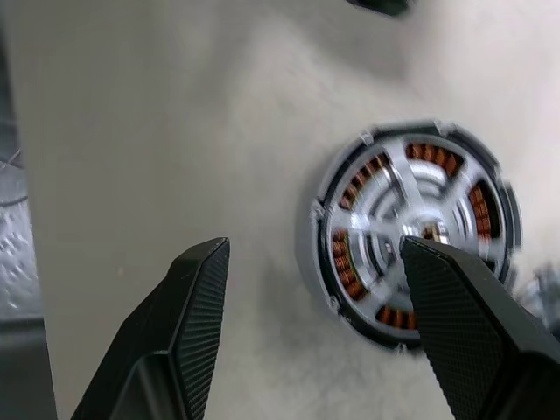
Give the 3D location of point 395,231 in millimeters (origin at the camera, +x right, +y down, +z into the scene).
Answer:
(45, 7, 133)

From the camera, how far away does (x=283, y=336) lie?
145 millimetres

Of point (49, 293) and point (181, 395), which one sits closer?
point (181, 395)

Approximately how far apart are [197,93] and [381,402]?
156 mm

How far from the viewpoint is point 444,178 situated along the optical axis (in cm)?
13.9

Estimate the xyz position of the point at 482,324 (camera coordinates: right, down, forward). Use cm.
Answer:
(3.7, 2.0, 6.3)

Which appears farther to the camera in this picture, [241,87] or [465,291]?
[241,87]

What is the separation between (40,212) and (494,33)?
22.3 centimetres

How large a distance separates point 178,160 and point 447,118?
0.127 meters

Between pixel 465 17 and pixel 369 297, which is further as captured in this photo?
pixel 465 17

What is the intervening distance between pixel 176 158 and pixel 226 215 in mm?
29

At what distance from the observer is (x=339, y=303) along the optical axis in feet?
0.418

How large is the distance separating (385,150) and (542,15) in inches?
5.53

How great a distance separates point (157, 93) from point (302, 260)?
8.9cm

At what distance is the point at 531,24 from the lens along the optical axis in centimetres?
18.3

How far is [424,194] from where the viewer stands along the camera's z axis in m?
0.137

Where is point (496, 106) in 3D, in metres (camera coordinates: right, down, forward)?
(0.111, -0.054, 0.175)

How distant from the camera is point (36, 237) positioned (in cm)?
12.2

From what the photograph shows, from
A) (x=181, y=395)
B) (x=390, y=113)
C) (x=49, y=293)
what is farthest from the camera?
(x=390, y=113)

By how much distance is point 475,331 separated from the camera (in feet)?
0.214

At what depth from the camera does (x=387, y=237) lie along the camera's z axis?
132 mm

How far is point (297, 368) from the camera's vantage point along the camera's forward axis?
147 millimetres

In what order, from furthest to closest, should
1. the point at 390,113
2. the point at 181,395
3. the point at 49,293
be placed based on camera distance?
1. the point at 390,113
2. the point at 49,293
3. the point at 181,395
